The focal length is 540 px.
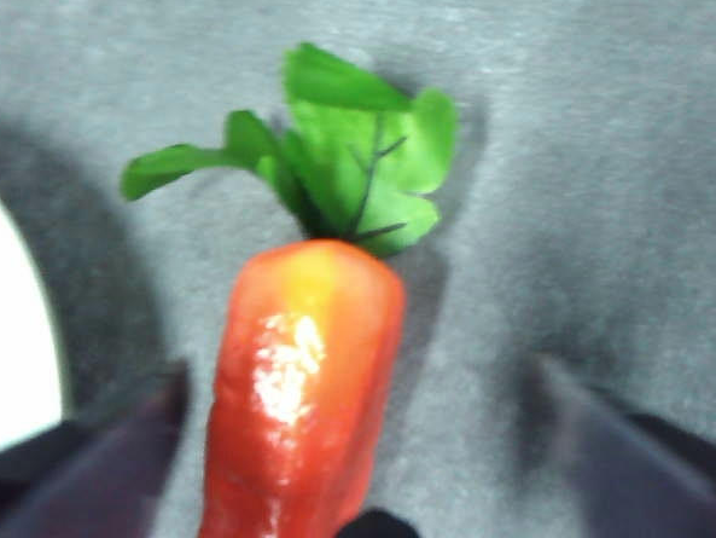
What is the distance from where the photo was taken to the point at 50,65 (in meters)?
0.176

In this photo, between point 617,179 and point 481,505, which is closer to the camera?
point 481,505

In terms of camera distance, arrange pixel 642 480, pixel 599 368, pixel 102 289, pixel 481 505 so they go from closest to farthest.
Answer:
pixel 642 480 < pixel 481 505 < pixel 599 368 < pixel 102 289

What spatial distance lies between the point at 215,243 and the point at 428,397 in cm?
7.2

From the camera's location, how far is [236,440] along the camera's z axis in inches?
3.57

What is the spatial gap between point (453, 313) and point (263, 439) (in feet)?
0.200

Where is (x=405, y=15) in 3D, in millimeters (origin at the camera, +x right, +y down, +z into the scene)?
(14, -74, 158)

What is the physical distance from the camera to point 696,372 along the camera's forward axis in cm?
12.8

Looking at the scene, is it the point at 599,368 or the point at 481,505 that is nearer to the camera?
the point at 481,505

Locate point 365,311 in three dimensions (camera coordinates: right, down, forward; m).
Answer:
(0.001, 0.009, 0.110)

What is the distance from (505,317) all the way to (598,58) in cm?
7.5

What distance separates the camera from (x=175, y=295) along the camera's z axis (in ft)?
0.504

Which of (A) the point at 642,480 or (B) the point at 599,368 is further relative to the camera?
(B) the point at 599,368

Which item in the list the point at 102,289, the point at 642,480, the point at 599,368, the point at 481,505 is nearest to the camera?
the point at 642,480

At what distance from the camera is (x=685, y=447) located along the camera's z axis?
78mm

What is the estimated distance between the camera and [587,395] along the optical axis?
10.8cm

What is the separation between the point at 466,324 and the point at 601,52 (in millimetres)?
82

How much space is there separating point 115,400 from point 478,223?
0.095 m

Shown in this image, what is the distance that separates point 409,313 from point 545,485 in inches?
2.67

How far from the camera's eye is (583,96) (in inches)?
5.70

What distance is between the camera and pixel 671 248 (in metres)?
0.134

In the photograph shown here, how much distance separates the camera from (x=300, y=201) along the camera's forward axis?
0.412ft

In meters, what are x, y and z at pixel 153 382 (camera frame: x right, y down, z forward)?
(-0.040, 0.022, 0.109)
